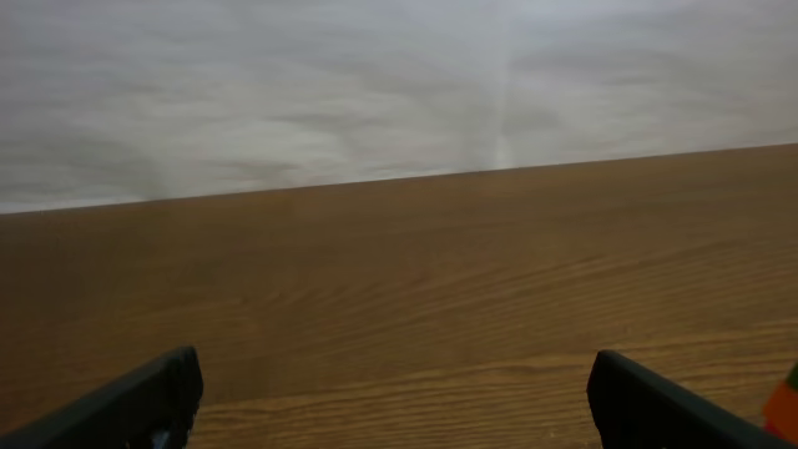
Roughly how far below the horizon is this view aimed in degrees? 29
